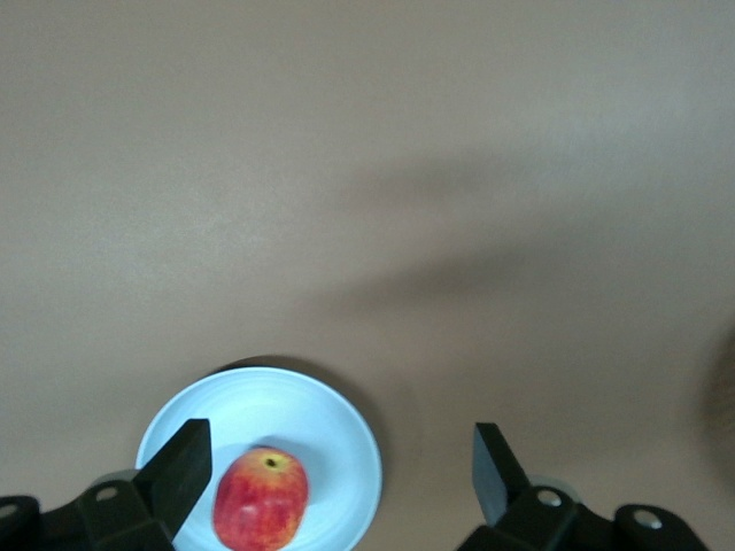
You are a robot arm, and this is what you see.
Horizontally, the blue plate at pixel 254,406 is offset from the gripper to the left.
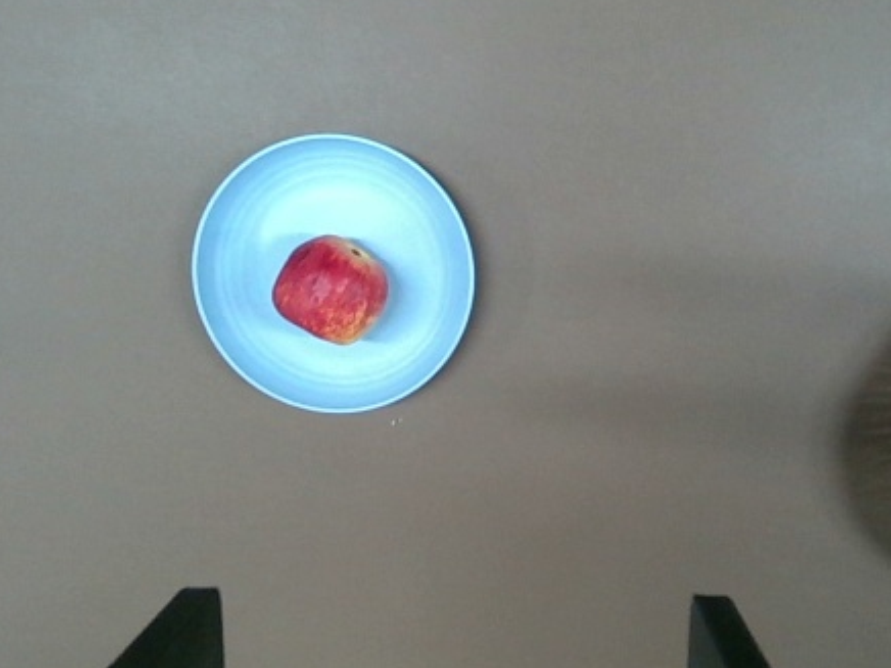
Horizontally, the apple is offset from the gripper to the left.
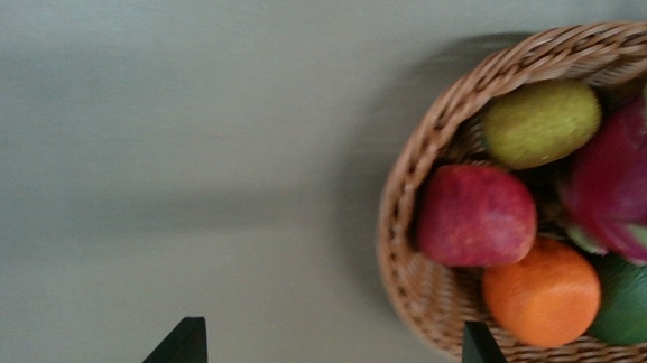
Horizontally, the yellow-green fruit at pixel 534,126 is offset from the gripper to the right.
